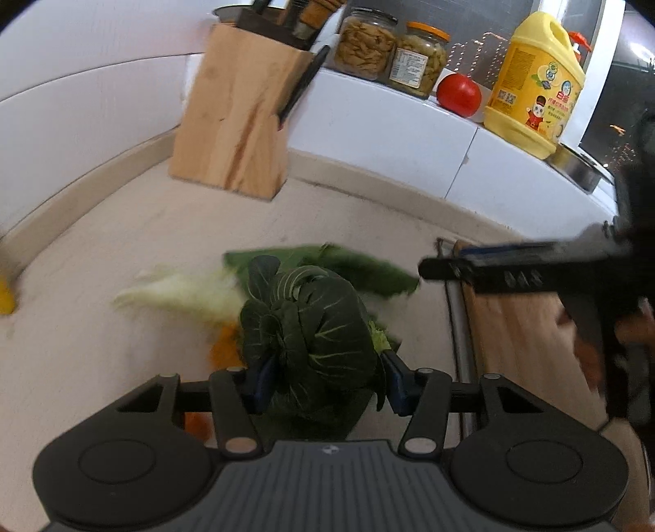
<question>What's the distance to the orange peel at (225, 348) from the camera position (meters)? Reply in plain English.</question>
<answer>In camera coordinates, the orange peel at (225, 348) has a depth of 0.192 meters.</answer>
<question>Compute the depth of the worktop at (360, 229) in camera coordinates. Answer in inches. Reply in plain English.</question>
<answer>Relative to the camera, the worktop at (360, 229) sits at a depth of 14.9 inches.</answer>
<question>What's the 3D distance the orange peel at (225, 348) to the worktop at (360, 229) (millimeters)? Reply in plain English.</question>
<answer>Measured in 3D, the distance from the orange peel at (225, 348) to the worktop at (360, 229) is 242 millimeters.</answer>
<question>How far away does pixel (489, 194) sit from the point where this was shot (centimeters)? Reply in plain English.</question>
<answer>The estimated depth of pixel (489, 194) from the camera is 41.0 centimeters.</answer>
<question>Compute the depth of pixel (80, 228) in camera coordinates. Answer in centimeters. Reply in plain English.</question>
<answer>Pixel (80, 228) sits 25.1 centimeters from the camera.</answer>
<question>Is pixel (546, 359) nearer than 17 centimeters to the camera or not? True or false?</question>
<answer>False.</answer>
